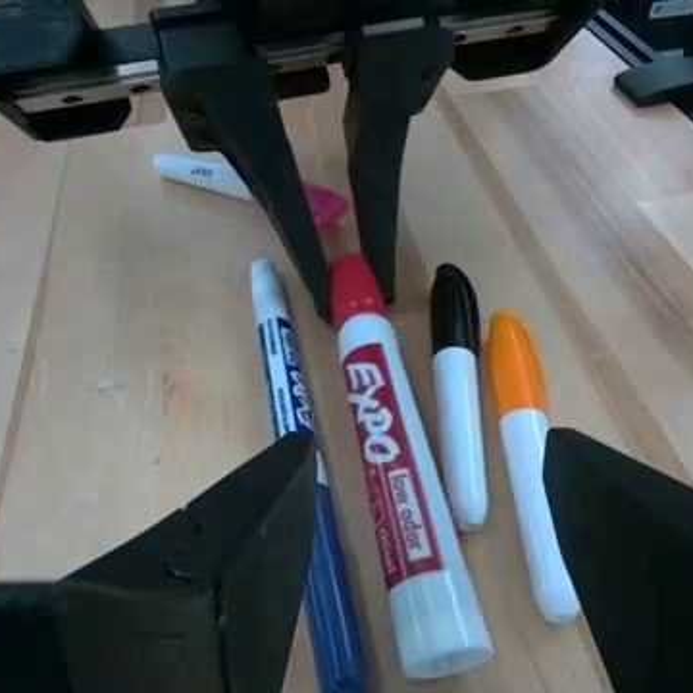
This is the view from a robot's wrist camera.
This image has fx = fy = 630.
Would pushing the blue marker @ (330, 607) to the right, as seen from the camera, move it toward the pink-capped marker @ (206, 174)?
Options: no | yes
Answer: no
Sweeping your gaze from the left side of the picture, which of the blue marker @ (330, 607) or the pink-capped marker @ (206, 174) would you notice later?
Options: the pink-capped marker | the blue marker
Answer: the blue marker
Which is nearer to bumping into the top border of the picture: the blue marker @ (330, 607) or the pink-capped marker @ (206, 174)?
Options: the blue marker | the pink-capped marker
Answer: the pink-capped marker
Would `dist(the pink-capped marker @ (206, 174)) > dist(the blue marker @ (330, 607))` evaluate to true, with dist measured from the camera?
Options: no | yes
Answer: yes
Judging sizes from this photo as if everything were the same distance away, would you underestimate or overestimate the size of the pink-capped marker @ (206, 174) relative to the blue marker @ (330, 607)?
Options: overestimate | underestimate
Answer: underestimate
